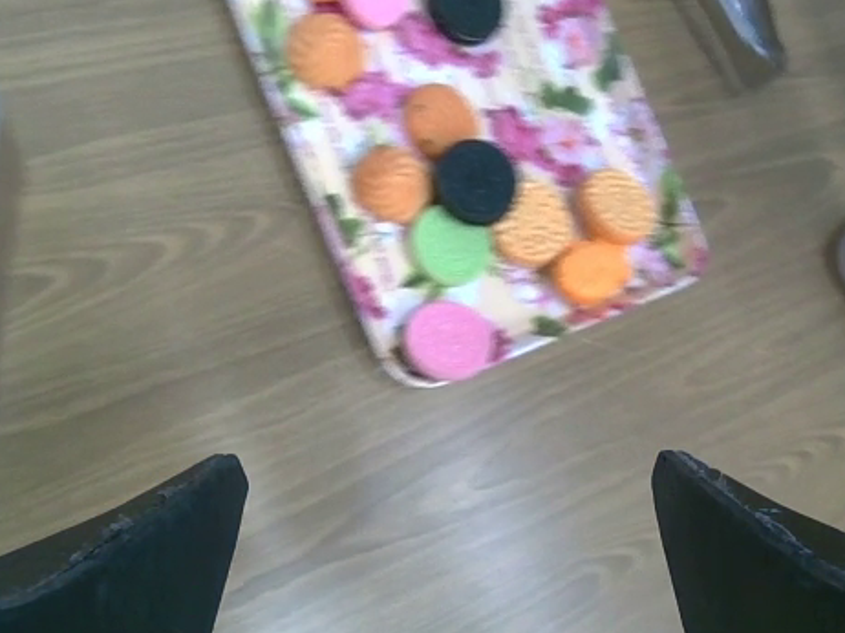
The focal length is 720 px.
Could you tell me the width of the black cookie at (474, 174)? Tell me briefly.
Looks like 4.4 centimeters.
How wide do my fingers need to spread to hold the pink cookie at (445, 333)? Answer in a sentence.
It measures about 4.6 centimeters.
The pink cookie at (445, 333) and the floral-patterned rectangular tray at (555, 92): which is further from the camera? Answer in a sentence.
The floral-patterned rectangular tray lies farther out.
